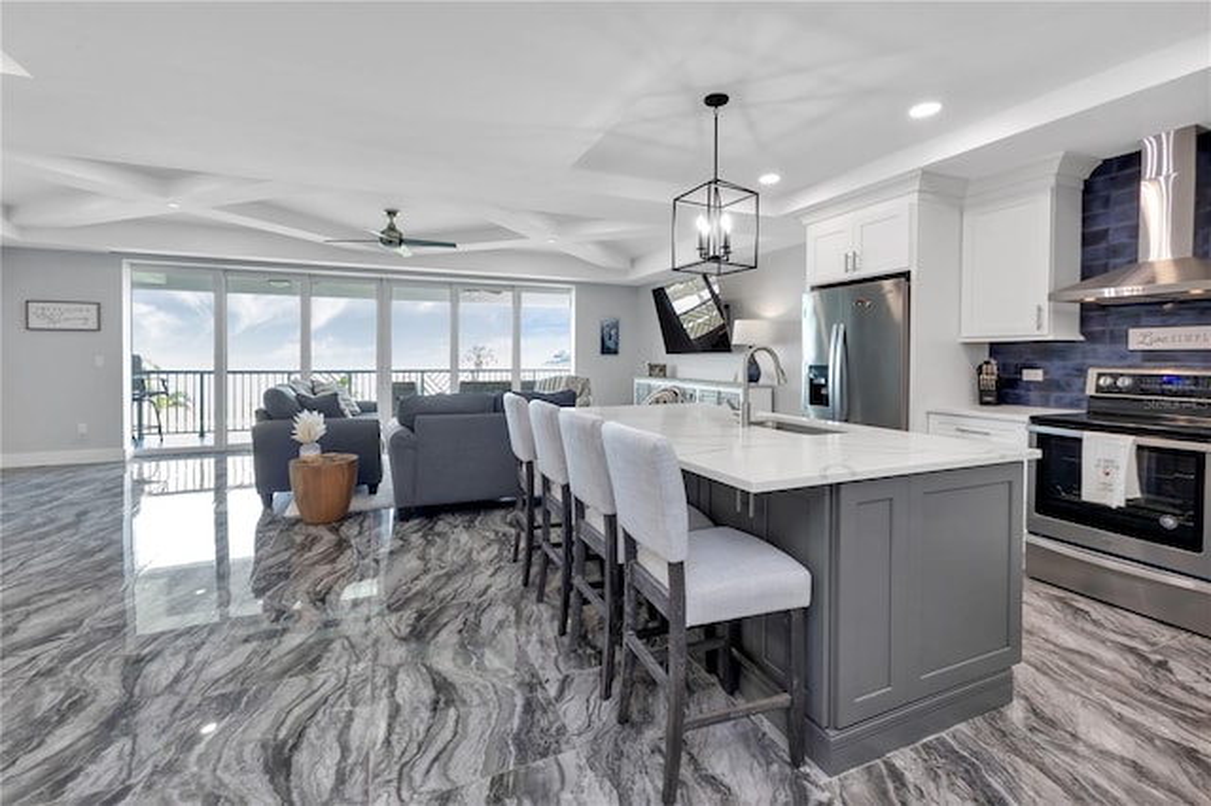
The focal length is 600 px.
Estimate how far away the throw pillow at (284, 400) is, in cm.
481.2
